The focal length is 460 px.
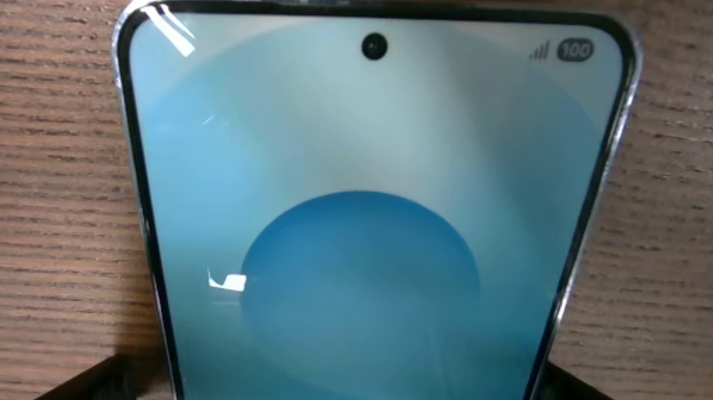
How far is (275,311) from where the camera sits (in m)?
0.077

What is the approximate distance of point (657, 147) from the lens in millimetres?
77

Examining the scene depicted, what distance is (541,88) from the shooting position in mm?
65

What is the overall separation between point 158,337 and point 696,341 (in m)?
0.110

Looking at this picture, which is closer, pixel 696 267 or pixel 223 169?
pixel 223 169

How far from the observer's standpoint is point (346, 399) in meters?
0.086

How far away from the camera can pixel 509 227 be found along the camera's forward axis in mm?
73

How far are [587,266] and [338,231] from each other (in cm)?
4.9

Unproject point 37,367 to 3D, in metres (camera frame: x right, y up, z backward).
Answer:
(-0.068, -0.036, -0.091)

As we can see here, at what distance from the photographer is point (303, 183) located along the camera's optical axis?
0.224 feet

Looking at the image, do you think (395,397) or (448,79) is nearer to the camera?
(448,79)

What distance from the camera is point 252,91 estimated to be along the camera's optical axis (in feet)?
0.206

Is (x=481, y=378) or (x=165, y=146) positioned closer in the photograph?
(x=165, y=146)

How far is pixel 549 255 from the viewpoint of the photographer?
76mm

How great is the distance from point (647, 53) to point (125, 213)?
0.088 metres

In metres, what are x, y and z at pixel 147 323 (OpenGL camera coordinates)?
(-0.042, -0.025, -0.087)

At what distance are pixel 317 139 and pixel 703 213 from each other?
0.070 meters

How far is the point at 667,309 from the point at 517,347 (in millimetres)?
33

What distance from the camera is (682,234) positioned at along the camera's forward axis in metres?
0.084

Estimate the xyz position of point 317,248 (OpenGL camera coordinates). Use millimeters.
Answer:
(-6, -8, -72)

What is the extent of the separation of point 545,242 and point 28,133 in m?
0.086
